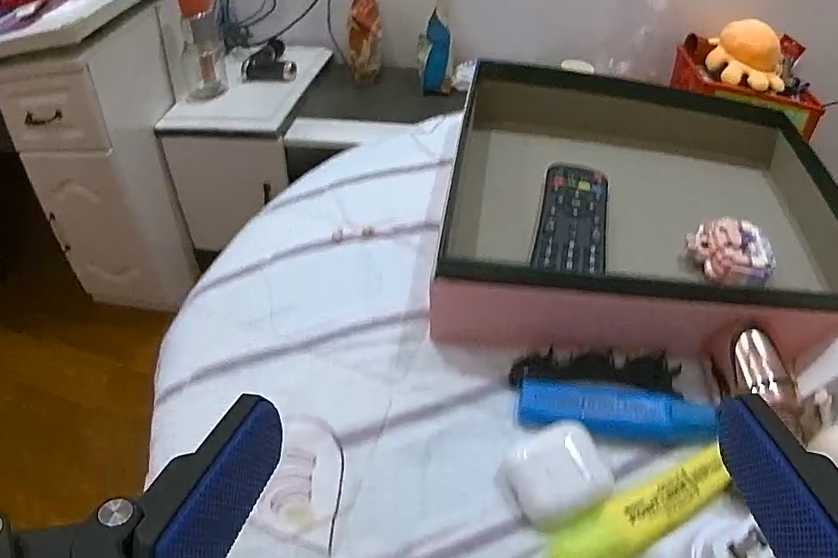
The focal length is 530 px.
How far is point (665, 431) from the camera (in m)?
0.239
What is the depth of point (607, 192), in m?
0.364
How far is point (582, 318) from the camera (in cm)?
26.1
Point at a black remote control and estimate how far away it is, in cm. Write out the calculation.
Pixel: (573, 225)
Edges: (540, 215), (605, 224)
Apparent size = √((605 − 540)² + (224 − 215)²) = 66 px
Actual size ≈ 4.2 cm
Distance from the camera = focal length × actual size ÷ apparent size = 530 × 4.2 ÷ 66 = 33.7 cm
